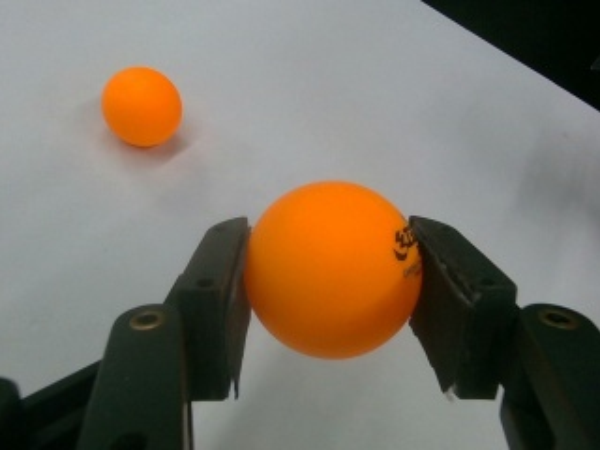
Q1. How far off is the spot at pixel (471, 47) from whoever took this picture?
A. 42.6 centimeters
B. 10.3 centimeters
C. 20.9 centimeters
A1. A

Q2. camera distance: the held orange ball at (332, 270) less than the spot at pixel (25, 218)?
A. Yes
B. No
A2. A

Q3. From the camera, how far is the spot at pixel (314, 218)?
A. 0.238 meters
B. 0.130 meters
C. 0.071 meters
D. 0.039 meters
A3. C

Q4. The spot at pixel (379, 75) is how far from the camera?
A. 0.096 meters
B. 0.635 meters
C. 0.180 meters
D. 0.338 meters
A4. D

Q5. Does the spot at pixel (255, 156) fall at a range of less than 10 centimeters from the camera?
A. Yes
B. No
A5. B

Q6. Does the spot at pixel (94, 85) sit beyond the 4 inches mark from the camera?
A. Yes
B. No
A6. A

